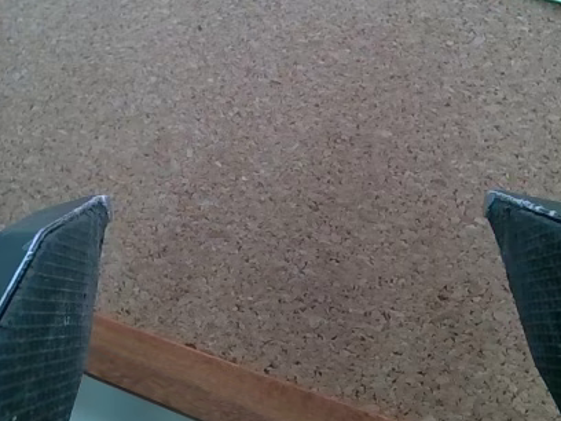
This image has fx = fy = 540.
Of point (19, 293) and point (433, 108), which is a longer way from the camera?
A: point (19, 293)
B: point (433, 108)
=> B
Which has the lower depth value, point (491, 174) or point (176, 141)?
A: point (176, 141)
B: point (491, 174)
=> B
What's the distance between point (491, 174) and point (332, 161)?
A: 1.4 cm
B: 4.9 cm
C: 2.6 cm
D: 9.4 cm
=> B
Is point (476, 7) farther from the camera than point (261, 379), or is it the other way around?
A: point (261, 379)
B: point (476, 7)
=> B
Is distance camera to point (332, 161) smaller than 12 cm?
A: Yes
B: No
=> B
